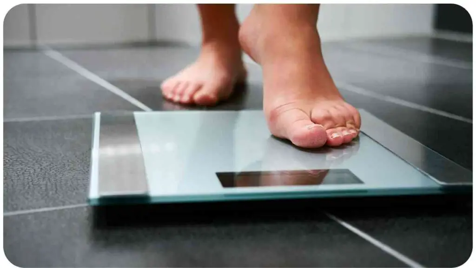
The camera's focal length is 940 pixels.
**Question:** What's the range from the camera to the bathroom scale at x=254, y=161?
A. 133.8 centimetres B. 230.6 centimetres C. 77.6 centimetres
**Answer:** C

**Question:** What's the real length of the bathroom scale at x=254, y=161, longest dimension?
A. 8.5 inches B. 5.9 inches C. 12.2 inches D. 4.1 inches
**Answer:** C

